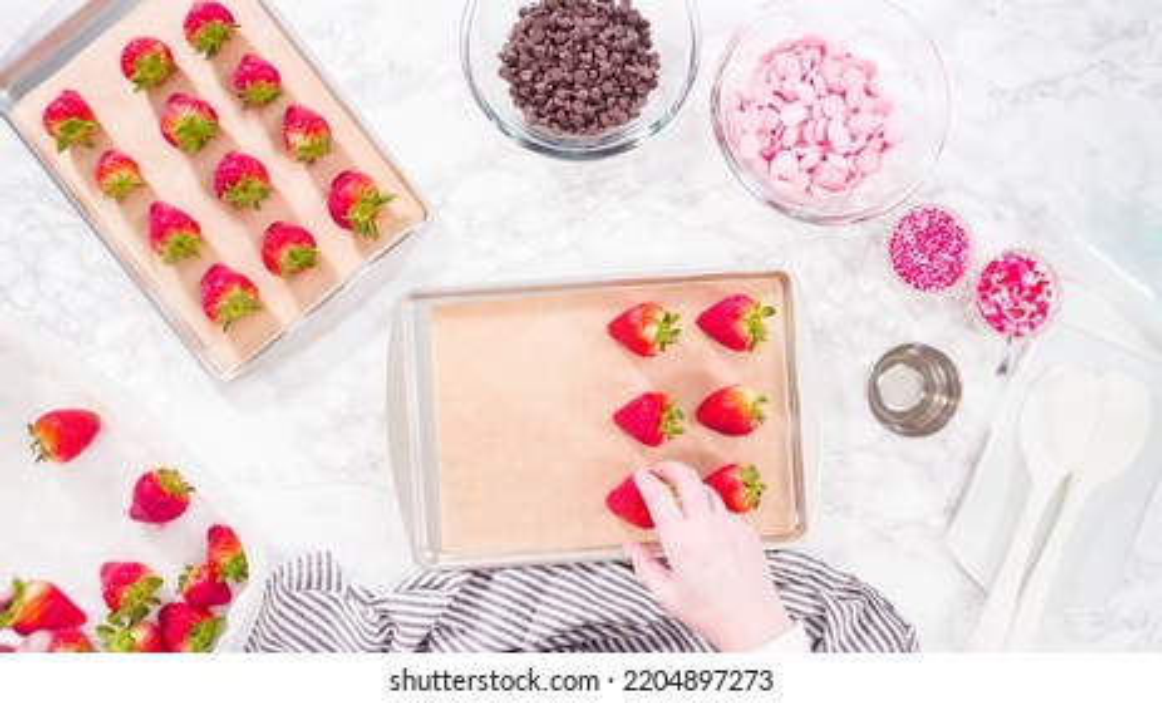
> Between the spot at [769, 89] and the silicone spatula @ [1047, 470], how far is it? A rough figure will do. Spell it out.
Thirty-six centimetres.
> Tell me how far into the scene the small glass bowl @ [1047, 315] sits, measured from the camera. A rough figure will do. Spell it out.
One hundred fifty-seven centimetres.
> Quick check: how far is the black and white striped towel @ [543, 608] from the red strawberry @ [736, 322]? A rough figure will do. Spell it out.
Twenty-seven centimetres.
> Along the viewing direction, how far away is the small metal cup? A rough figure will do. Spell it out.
One hundred sixty-two centimetres.
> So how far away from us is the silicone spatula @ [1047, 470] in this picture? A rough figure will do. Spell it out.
One hundred fifty-eight centimetres.
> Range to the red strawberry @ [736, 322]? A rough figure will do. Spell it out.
One hundred fifty-three centimetres.
